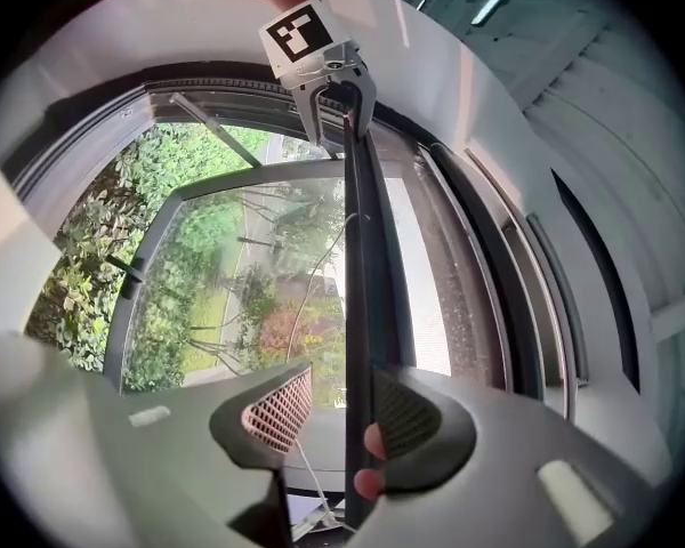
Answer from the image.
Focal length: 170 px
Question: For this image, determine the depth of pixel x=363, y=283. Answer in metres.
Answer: Depth: 0.126 m.

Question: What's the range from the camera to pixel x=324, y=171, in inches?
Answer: It's about 17.4 in away.

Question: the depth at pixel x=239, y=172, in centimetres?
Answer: 43.0 cm from the camera.

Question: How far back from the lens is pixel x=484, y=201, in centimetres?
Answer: About 27.1 cm.

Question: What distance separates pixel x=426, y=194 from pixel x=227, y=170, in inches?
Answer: ~21.7 in

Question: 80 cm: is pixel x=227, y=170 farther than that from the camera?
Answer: No

